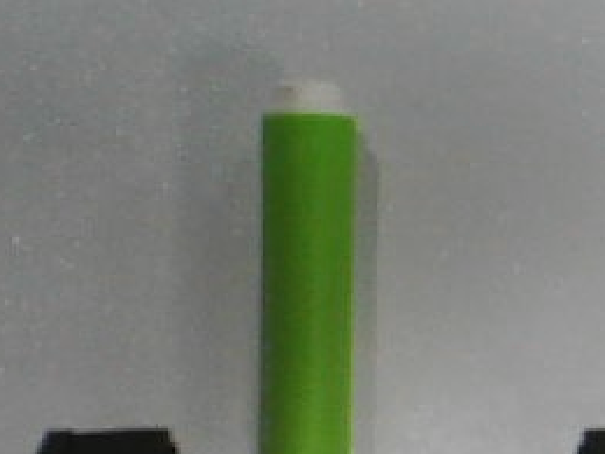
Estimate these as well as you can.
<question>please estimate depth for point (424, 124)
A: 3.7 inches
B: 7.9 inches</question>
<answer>B</answer>
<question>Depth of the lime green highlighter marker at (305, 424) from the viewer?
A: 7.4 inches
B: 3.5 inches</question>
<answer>A</answer>
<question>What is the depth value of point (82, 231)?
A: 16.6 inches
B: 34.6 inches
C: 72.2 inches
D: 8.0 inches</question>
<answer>D</answer>
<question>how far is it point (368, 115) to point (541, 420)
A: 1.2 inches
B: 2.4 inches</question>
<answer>B</answer>
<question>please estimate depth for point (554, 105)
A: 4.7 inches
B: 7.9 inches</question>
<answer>B</answer>
